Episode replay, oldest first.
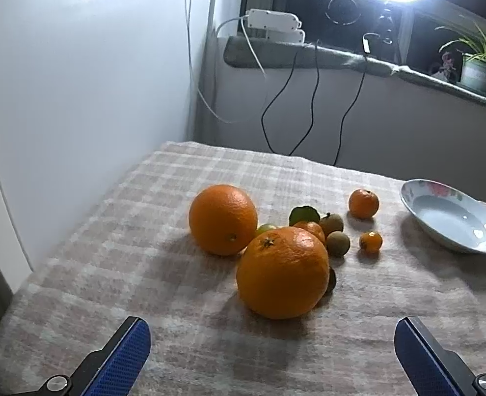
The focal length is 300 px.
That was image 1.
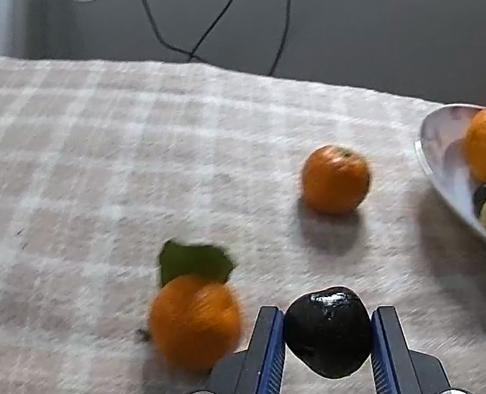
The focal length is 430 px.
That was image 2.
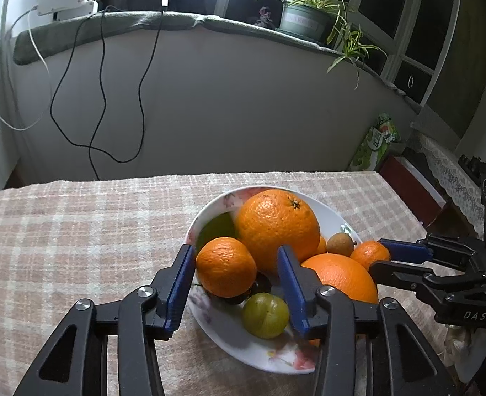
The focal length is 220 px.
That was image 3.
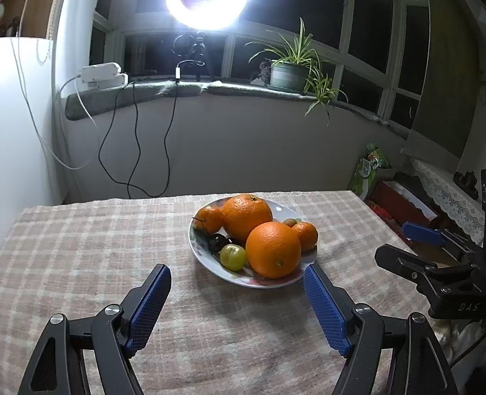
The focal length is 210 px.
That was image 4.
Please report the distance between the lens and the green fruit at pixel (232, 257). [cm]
Somewhere near 24.0cm.

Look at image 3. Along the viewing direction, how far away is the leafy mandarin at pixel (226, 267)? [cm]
Approximately 12.1cm.

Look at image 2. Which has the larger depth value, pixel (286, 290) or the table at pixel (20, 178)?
The table at pixel (20, 178).

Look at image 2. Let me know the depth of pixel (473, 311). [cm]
Close to 19.7cm.

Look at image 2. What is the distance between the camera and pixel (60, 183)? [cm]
It's 23.4cm away.

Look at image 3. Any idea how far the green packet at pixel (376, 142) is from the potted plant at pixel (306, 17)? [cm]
Around 54.4cm, point to point.

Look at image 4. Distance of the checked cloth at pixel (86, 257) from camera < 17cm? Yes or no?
no

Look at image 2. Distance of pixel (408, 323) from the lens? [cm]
19.0cm, roughly.

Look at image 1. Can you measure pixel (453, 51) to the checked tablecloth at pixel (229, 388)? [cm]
That's roughly 161.9cm.

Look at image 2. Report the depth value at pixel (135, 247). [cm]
The depth is 20.9cm.

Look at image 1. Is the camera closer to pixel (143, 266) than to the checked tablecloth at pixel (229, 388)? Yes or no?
no

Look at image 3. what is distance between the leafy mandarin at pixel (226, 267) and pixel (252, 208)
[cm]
Estimated: 6.0cm.

